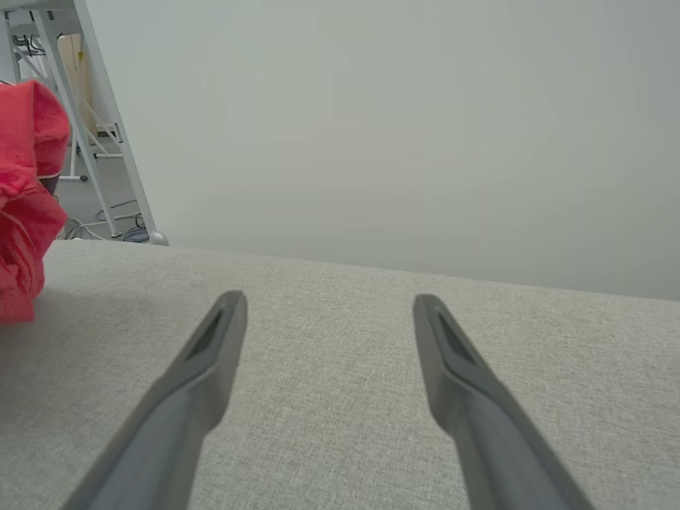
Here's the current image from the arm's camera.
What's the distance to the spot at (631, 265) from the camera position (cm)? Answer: 51.0 cm.
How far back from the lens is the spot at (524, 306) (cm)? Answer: 32.7 cm.
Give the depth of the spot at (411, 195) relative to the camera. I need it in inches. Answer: 22.7 in.
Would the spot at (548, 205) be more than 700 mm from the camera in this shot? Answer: No.
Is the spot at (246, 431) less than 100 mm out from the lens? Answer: No.
